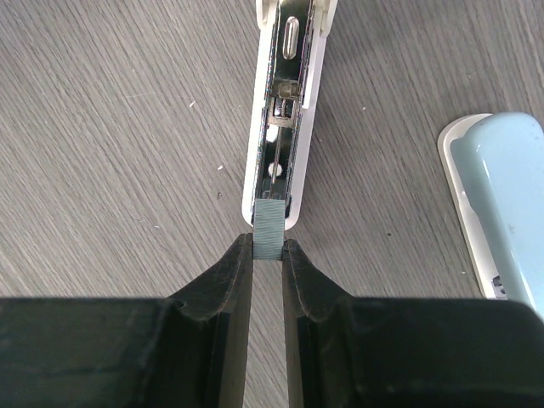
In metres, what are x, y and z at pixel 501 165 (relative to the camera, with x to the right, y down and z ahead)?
(0.089, -0.015, 0.128)

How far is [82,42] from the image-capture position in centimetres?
16.1

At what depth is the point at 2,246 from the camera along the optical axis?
19.3 centimetres

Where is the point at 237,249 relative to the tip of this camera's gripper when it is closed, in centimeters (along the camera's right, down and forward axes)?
(-1.0, -0.1, -2.6)

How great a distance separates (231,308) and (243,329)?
28 millimetres

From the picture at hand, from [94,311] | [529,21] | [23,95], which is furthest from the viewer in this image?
[23,95]

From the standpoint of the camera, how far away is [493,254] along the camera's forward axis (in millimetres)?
145

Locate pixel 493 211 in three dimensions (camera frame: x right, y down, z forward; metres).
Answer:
(0.089, 0.003, 0.133)

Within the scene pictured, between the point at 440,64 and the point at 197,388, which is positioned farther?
the point at 440,64

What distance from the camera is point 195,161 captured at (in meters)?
0.17

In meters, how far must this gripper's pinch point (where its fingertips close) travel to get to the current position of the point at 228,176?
0.05

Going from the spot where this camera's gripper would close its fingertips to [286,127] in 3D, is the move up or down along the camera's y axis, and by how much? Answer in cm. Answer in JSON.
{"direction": "up", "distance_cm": 5.1}

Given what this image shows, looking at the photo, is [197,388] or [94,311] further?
[197,388]

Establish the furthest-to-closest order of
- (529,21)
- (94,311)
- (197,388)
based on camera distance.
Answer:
(529,21) → (197,388) → (94,311)

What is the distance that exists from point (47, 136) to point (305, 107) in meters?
0.14

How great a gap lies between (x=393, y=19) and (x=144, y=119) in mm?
129

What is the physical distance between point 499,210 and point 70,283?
22.6cm

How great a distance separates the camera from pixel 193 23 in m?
0.16

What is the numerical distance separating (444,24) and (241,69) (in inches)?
3.76

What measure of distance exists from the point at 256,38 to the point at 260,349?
173 millimetres

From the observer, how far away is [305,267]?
104 millimetres

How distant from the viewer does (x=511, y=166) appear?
0.13 m

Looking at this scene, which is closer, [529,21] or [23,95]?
[529,21]

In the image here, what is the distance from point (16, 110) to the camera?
0.562 ft

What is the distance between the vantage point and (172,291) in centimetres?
19.5

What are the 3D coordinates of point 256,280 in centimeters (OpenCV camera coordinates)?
(-1.0, 4.4, 19.0)

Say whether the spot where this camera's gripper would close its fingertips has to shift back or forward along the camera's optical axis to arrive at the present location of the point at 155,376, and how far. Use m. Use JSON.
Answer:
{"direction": "back", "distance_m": 0.113}
